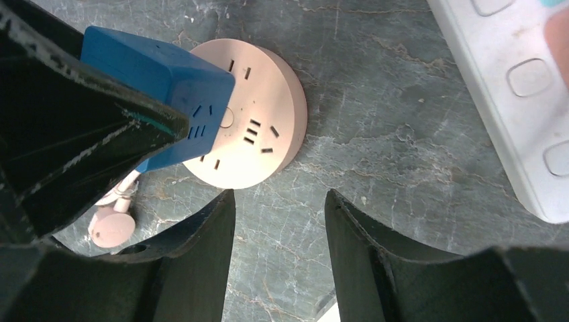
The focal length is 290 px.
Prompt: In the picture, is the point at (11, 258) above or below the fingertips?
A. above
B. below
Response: B.

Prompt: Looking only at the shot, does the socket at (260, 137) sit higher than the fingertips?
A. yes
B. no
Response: A.

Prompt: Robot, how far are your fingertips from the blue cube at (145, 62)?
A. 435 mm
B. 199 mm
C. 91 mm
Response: C.

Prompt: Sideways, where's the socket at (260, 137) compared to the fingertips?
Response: 13 mm left

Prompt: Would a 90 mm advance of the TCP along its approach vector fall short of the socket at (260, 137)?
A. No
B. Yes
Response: A.

